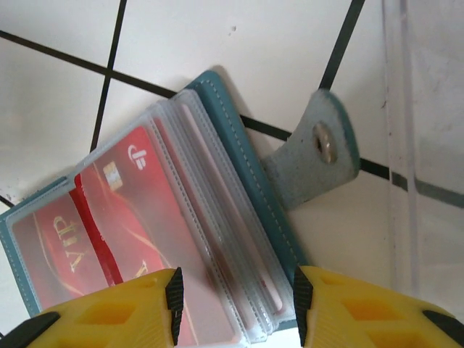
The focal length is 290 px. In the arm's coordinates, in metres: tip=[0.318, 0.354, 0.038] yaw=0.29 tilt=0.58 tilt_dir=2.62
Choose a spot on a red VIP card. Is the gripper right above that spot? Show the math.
Red VIP card: at (139, 220)
Going straight down, the gripper lands at: (251, 269)
Error right in the picture ≈ -0.045 m
Error up in the picture ≈ 0.016 m
Picture right, in the arm's axes = (cos(yaw), sin(yaw)) = (cos(0.29), sin(0.29)) = (0.958, 0.286)
Picture up, in the arm's axes = (-sin(yaw), cos(yaw)) = (-0.286, 0.958)
Move = error right · picture right + error up · picture up = -0.045 · (0.958, 0.286) + 0.016 · (-0.286, 0.958) = (-0.048, 0.002) m
Goal = tip + move = (0.318, 0.354) + (-0.048, 0.002) = (0.270, 0.356) m
Length of the move = √((-0.048)² + 0.002²) = 0.048 m
Lined up (within 0.02 m)? 0.048 ≥ 0.02, so no
